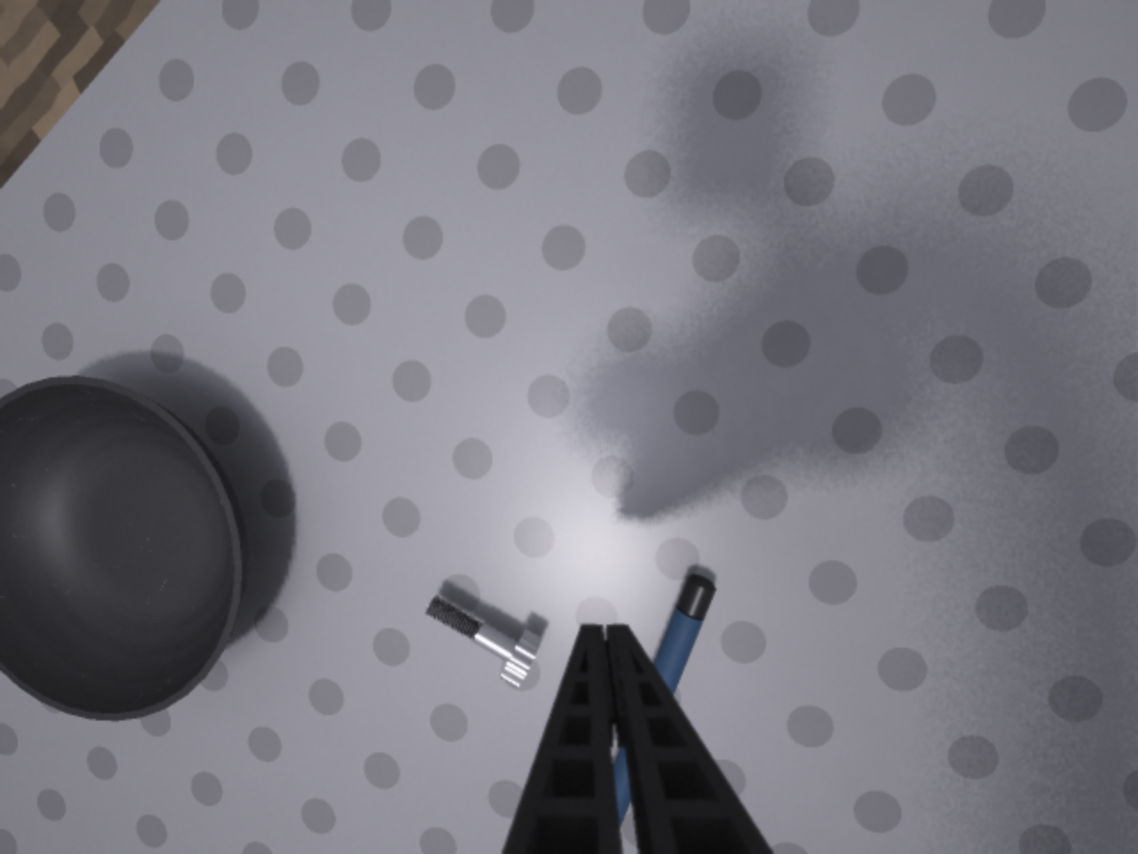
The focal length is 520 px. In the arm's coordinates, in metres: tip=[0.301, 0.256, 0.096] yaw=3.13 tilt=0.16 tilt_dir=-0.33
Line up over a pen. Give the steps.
Pen: at (671, 659)
Going straight down, the gripper lands at: (617, 561)
Gap right in the image ≈ 0.019 m
Gap up in the image ≈ -0.030 m
Image right, in the arm's axes = (cos(yaw), sin(yaw)) = (cos(3.13), sin(3.13)) = (-1.000, 0.012)
Image up, in the arm's axes = (-sin(yaw), cos(yaw)) = (-0.012, -1.000)
Move = gap right · image right + gap up · image up = 0.019 · (-1.000, 0.012) + (-0.030) · (-0.012, -1.000) = (-0.019, 0.030) m
Goal = tip + move = (0.301, 0.256) + (-0.019, 0.030) = (0.282, 0.286) m
Distance to move = √((-0.019)² + 0.030²) = 0.036 m
Lined up before moving (within 0.02 m)? 0.036 ≥ 0.02, so no
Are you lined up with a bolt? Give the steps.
Bolt: at (489, 639)
Going straight down, the gripper lands at: (617, 561)
Gap right in the image ≈ -0.046 m
Gap up in the image ≈ -0.028 m
Image right, in the arm's axes = (cos(yaw), sin(yaw)) = (cos(3.13), sin(3.13)) = (-1.000, 0.012)
Image up, in the arm's axes = (-sin(yaw), cos(yaw)) = (-0.012, -1.000)
Move = gap right · image right + gap up · image up = -0.046 · (-1.000, 0.012) + (-0.028) · (-0.012, -1.000) = (0.046, 0.027) m
Goal = tip + move = (0.301, 0.256) + (0.046, 0.027) = (0.347, 0.283) m
Distance to move = √(0.046² + 0.027²) = 0.053 m
Lined up (within 0.02 m)? 0.053 ≥ 0.02, so no
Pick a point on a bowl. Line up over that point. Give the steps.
Bowl: at (112, 550)
Going straight down, the gripper lands at: (617, 561)
Gap right in the image ≈ -0.215 m
Gap up in the image ≈ -0.008 m (measured parallel to the ground, though from here the point appears above the landing spot)
Image right, in the arm's axes = (cos(yaw), sin(yaw)) = (cos(3.13), sin(3.13)) = (-1.000, 0.012)
Image up, in the arm's axes = (-sin(yaw), cos(yaw)) = (-0.012, -1.000)
Move = gap right · image right + gap up · image up = -0.215 · (-1.000, 0.012) + (-0.008) · (-0.012, -1.000) = (0.215, 0.005) m
Goal = tip + move = (0.301, 0.256) + (0.215, 0.005) = (0.516, 0.261) m
Distance to move = √(0.215² + 0.005²) = 0.215 m
Lined up before moving (within 0.02 m)? 0.215 ≥ 0.02, so no
